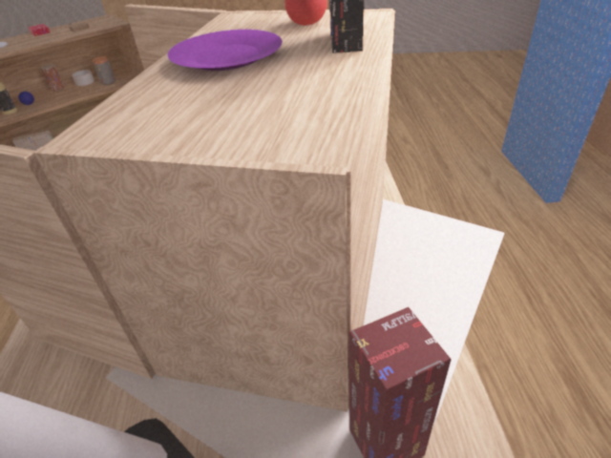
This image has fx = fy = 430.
- What's farther from the viewpoint: the box at column 394, row 385 or the point at column 306, row 391?
- The point at column 306, row 391.
- What's farther from the viewpoint: the point at column 211, row 79 or the point at column 538, row 177?
- The point at column 538, row 177.
- What's farther from the viewpoint: the point at column 449, row 185 or the plate at column 224, row 49?
- The point at column 449, row 185.
- What's farther from the viewpoint: the point at column 227, row 58 or the point at column 46, row 410?
- The point at column 227, row 58.
- Find the distance between the box at column 394, row 385 and the plate at column 224, row 49. In cm, please.
- 46.0 centimeters.
- Could you estimate how far the point at column 109, row 360 is from the camera (cm)?
- 64.0 centimeters.
